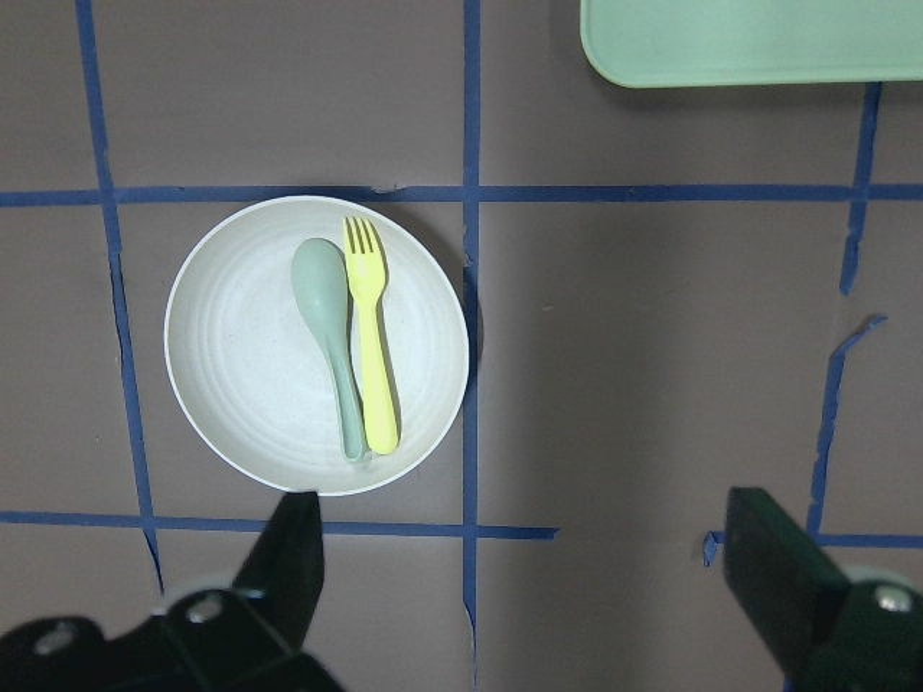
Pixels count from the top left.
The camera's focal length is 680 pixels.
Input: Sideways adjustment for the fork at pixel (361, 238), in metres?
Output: 0.088 left
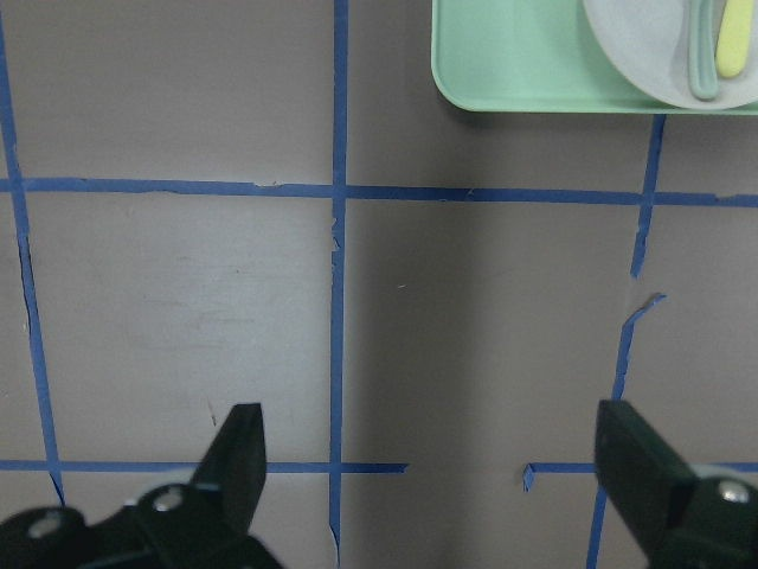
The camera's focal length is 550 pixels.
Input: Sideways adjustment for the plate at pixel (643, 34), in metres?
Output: 0.164 right
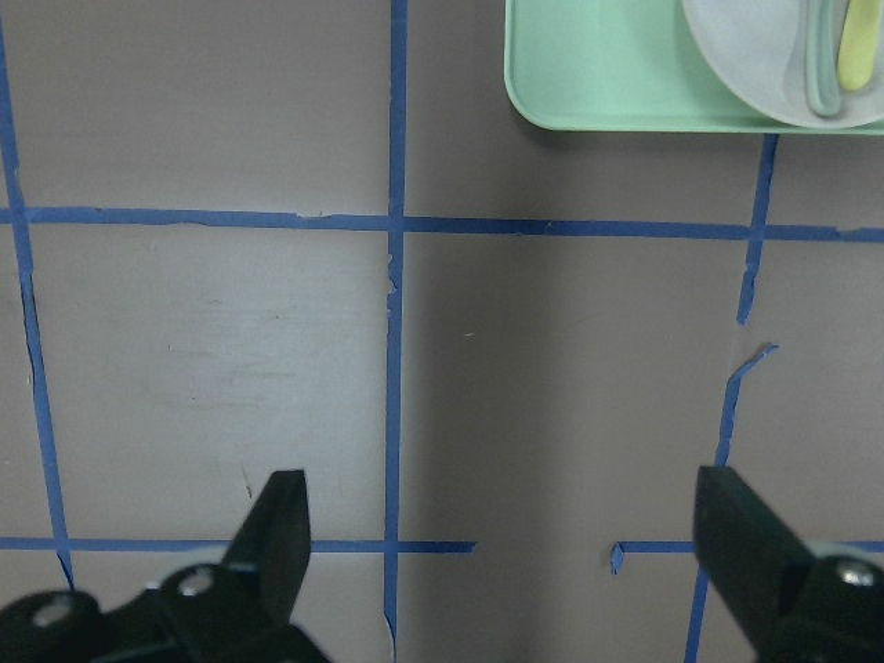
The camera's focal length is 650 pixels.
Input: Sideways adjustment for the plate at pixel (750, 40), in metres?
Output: 0.163 right
